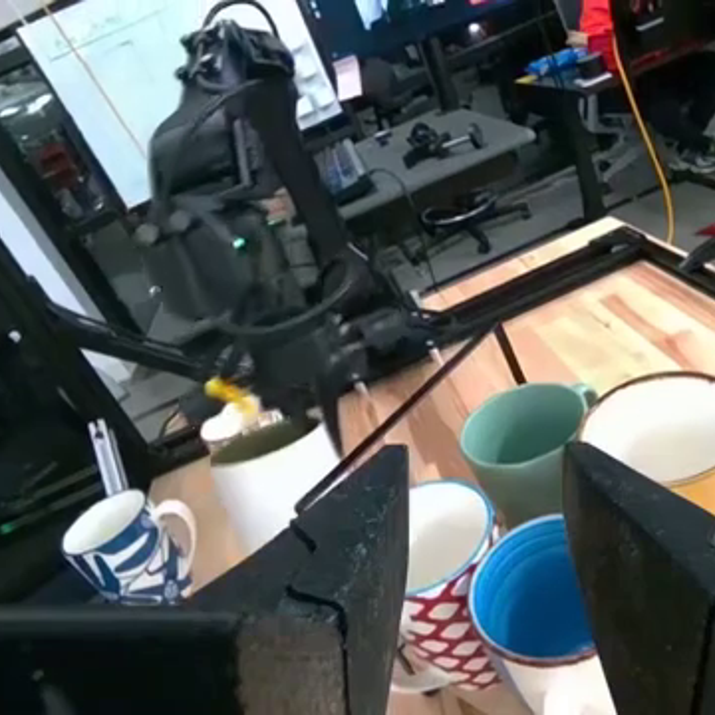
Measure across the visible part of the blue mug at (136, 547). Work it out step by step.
Real size ≈ 11.2 cm
Endpoints: (65, 537), (190, 555)
Apparent size = √((190 - 65)² + (555 - 537)²) = 126 px
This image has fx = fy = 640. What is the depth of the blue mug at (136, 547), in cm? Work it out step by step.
Distance = focal length × real size / apparent size = 640 × 11.2 / 126 = 56.9 cm
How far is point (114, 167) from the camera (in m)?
2.803
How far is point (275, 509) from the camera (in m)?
0.493
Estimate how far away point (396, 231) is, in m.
1.072
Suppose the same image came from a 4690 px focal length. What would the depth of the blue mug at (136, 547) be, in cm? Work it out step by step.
Distance = focal length × real size / apparent size = 4690 × 11.2 / 126 = 416.9 cm
